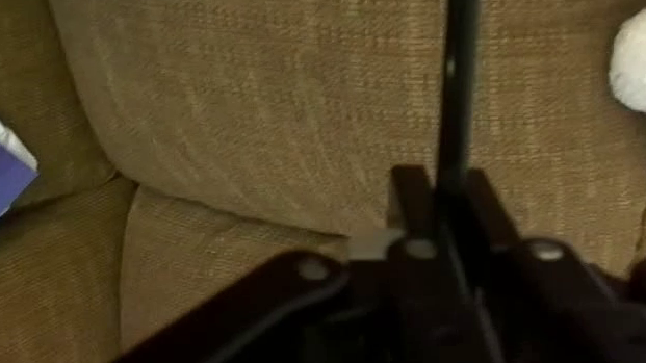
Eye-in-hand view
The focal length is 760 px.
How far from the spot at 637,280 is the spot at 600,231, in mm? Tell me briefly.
Just about 405 mm.
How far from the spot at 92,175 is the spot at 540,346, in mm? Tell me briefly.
Just about 630 mm.
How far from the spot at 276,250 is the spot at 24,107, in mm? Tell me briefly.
Just about 239 mm.
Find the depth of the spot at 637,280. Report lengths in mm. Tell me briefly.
Looks like 125 mm.
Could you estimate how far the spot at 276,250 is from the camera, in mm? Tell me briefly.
Around 622 mm.
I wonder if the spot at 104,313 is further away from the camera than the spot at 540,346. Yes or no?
Yes.
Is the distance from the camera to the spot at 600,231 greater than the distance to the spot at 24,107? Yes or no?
No.
